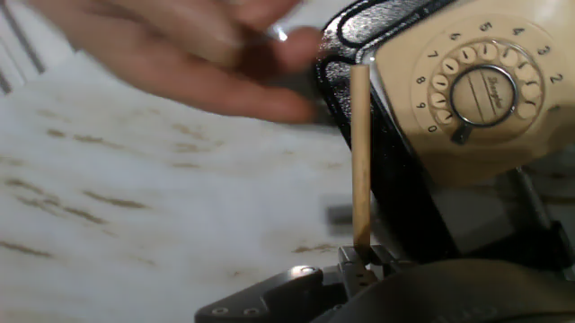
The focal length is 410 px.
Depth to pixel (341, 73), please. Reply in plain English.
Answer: Estimated at 373 millimetres.
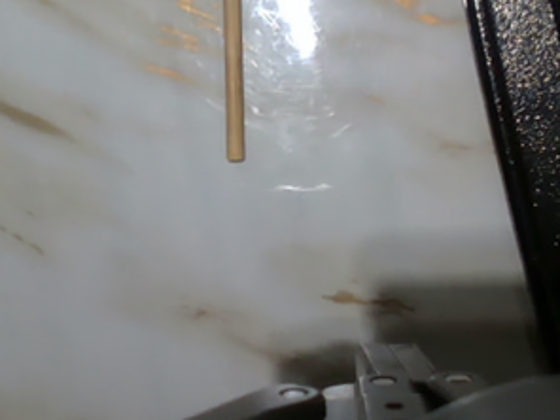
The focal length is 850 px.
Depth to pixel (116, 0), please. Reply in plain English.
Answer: Estimated at 428 millimetres.
